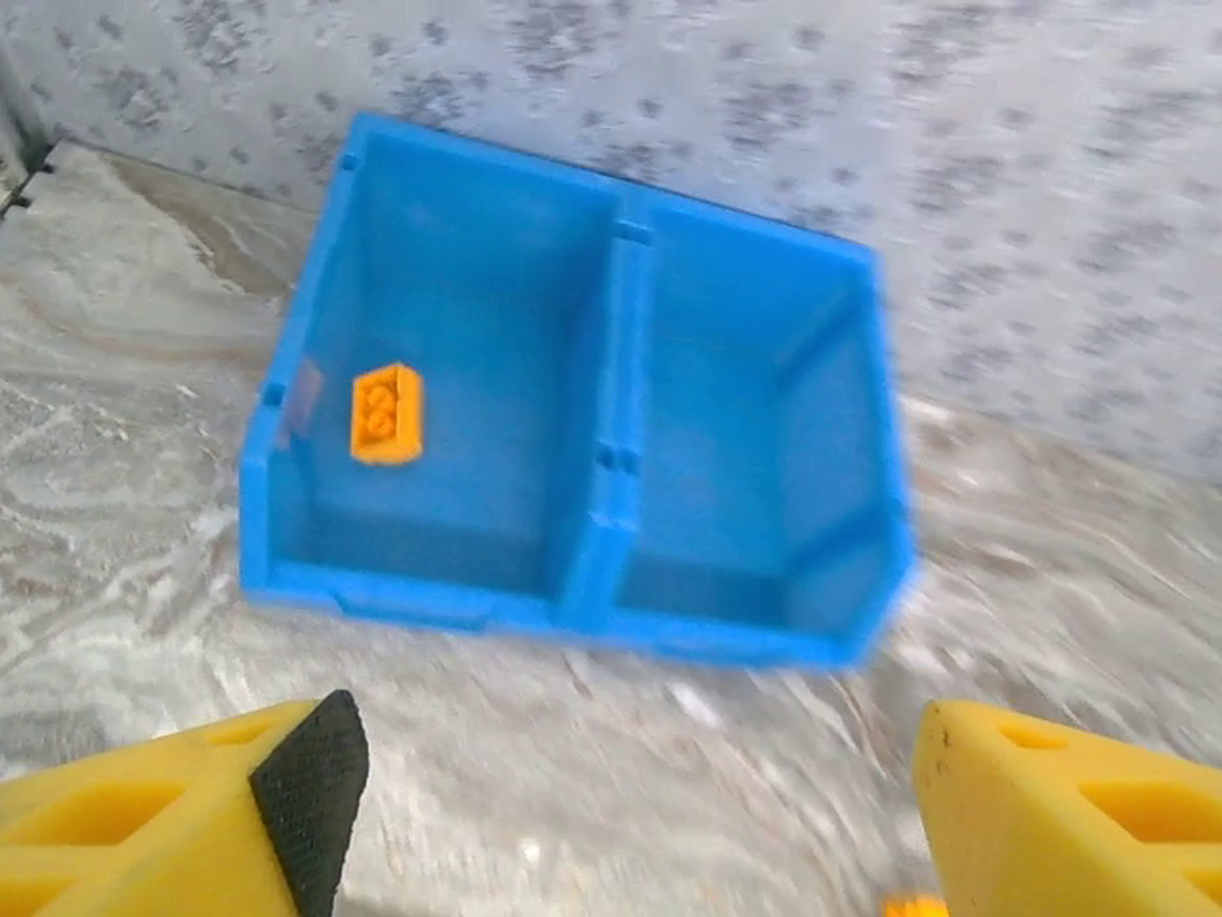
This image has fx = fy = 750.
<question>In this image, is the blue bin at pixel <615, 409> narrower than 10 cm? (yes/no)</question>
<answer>No</answer>
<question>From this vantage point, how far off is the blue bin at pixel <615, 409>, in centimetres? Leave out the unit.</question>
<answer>35</answer>
